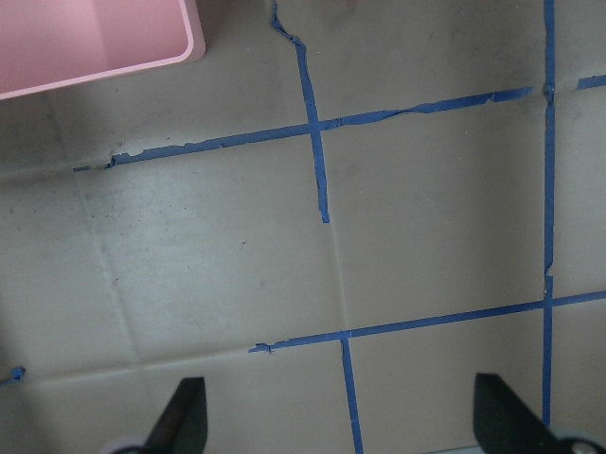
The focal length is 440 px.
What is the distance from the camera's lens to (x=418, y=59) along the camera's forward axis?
0.425 m

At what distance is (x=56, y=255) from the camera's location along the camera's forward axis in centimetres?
47.5

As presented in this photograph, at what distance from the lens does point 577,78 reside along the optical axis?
0.434m

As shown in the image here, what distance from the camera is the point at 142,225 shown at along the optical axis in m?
0.468

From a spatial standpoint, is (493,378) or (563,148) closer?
(493,378)

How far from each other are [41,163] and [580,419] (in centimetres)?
70.7

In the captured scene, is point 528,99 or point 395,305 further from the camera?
point 395,305

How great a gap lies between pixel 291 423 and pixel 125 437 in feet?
0.686

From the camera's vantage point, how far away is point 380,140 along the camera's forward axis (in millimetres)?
448

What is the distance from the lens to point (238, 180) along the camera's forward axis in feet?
1.496

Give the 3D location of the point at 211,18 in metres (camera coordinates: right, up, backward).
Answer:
(-0.091, 0.193, -0.410)

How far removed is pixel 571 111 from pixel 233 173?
0.351 metres

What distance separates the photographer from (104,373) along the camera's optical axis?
52.0 cm

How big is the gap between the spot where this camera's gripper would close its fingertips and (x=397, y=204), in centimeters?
33.0

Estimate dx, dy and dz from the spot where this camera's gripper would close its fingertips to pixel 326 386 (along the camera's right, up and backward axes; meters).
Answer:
(0.010, -0.138, -0.373)

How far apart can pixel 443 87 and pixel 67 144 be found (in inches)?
15.00

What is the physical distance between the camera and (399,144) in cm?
44.9

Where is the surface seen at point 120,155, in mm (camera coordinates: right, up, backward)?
(-192, 70, -446)

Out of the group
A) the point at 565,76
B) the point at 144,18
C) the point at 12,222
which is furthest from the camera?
the point at 12,222

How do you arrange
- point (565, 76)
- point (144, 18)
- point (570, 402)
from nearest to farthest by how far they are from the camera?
point (144, 18) < point (565, 76) < point (570, 402)

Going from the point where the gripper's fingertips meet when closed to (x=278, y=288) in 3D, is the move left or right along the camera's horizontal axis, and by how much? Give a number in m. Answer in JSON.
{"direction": "left", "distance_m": 0.045}

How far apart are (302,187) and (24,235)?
303mm

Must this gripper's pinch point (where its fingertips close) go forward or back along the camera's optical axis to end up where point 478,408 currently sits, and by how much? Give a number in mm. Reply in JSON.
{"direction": "back", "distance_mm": 18}

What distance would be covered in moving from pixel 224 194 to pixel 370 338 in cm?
23.7

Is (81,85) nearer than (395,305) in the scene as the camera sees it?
Yes

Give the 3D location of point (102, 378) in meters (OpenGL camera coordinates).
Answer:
(-0.247, -0.185, -0.522)

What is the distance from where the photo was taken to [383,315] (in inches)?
19.94
